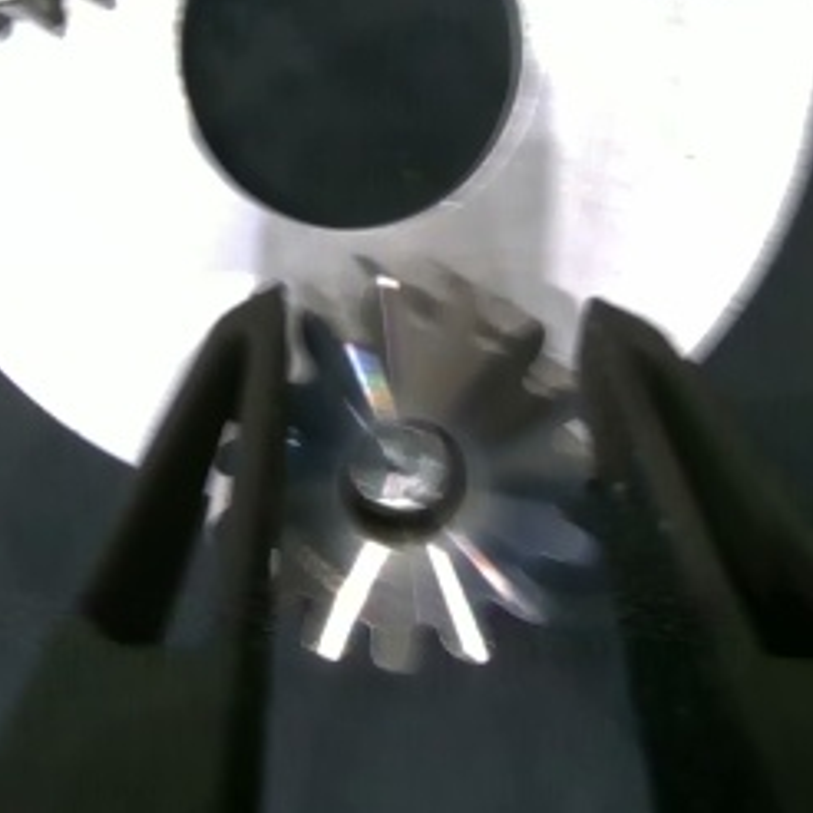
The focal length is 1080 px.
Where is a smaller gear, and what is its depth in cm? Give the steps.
Position in the image: (441, 447)
Edge pixels: (432, 630), (466, 285)
Size in pixels = sqrt((466 - 432)^2 + (630 - 285)^2) = 347 px
Real size ≈ 3.9 cm
Depth = focal length * real size / size in pixels = 1080 * 3.9 / 347 = 12.1 cm
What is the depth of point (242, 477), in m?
0.096
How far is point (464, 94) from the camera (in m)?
0.160
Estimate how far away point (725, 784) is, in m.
0.076
